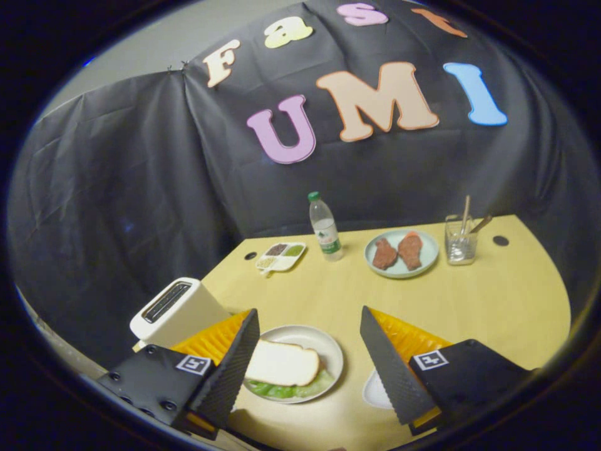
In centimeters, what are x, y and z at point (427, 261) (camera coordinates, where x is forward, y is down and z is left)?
(44.5, 10.3, -32.2)

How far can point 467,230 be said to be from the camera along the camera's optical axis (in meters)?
0.396

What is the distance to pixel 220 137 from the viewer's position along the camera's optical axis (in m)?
0.864

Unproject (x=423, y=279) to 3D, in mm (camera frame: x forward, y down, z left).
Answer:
(410, 144, -291)

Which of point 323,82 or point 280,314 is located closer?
point 280,314

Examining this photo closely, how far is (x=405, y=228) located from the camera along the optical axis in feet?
2.085

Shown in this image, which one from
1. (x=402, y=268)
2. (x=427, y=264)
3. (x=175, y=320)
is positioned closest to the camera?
(x=175, y=320)

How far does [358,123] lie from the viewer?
0.581 meters

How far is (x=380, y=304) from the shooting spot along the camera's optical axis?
389mm

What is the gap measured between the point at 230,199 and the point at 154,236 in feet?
1.464

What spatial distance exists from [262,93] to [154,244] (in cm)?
90.2

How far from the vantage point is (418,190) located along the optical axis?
24.40 inches

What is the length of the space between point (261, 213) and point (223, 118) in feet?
1.884

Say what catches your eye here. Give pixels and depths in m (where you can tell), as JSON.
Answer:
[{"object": "small white tray", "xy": [374, 391]}, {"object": "plastic water bottle", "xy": [325, 228]}, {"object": "leafy greens", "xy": [289, 391]}, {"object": "glass", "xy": [460, 241]}, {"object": "white toaster", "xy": [176, 311], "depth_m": 0.314}, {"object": "pale plate", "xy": [429, 260], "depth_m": 0.445}]

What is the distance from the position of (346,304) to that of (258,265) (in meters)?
0.360

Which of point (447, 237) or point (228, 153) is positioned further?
point (228, 153)

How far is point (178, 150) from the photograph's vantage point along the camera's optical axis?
2.822 feet

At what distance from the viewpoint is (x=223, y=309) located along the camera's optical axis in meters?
0.432
